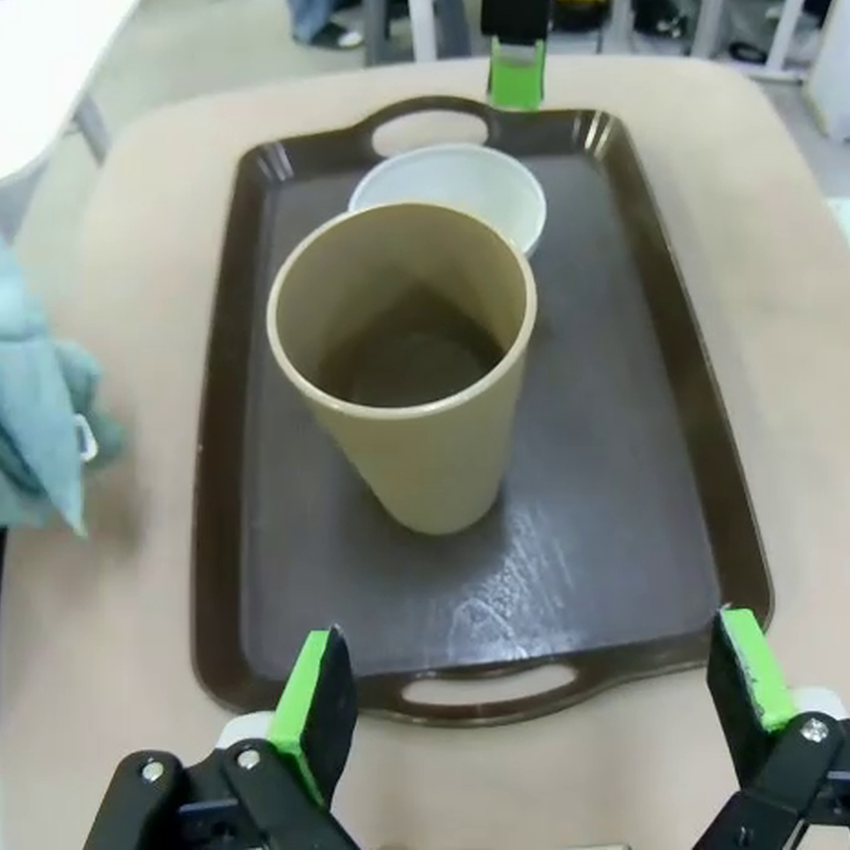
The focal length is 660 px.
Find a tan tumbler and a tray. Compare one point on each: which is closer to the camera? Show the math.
Tan tumbler: pixel (403, 309), depth ≈ 27.8 cm
Tray: pixel (605, 558), depth ≈ 33.5 cm
Depths: 27.8 < 33.5
Closer to the camera: tan tumbler
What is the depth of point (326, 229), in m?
0.219
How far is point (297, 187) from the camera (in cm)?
46.6
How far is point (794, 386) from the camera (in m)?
0.386
